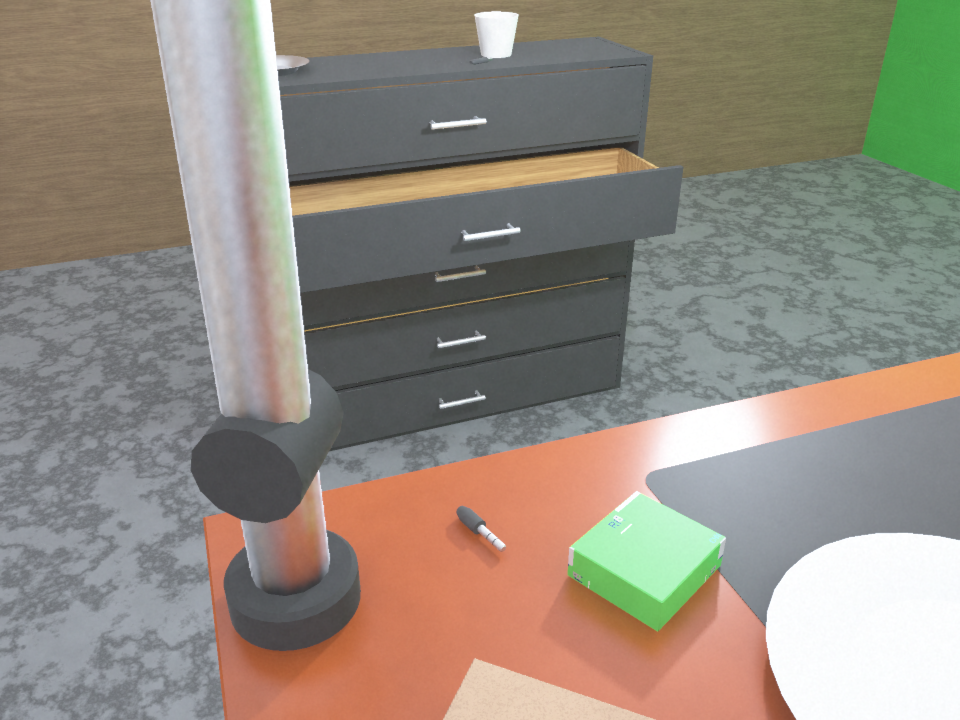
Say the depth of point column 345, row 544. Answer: 59.9 cm
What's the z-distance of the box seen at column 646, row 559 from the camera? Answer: 59.3 cm
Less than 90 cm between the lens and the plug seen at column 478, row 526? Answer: yes
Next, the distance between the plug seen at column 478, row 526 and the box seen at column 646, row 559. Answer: 13.4 cm
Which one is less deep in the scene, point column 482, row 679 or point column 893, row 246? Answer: point column 482, row 679
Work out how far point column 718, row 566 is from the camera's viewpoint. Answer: 62.4 cm
